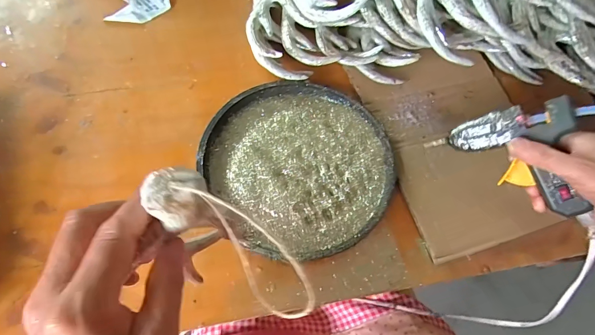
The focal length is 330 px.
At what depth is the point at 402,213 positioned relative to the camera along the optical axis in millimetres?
395

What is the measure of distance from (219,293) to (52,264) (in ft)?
0.681

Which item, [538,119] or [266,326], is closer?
[538,119]

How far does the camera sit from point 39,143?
0.406 m

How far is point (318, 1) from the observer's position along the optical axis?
42.1cm

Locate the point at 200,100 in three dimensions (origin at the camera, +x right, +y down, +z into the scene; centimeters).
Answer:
(-13.2, -9.2, 45.2)

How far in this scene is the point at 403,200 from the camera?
15.70 inches

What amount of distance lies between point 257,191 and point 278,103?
13.3 cm

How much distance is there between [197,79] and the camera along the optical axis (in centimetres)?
46.7

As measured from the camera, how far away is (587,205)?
304 mm

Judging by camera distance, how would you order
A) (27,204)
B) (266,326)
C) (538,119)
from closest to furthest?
(538,119)
(27,204)
(266,326)

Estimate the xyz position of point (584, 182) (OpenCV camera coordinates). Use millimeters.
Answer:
(249, 13, 286)

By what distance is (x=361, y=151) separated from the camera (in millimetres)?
417

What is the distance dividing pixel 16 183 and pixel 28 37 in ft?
0.787

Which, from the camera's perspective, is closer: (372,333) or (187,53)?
(372,333)

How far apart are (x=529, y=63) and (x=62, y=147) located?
0.602 meters

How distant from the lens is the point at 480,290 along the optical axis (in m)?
1.018

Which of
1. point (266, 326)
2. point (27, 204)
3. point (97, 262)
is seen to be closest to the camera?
point (97, 262)

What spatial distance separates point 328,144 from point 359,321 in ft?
0.776

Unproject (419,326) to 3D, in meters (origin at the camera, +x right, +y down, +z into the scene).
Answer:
(0.152, 0.199, 0.413)

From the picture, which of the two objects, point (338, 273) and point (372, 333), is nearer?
point (338, 273)

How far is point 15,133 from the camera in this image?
411 millimetres

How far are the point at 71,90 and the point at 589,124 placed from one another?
0.730 meters
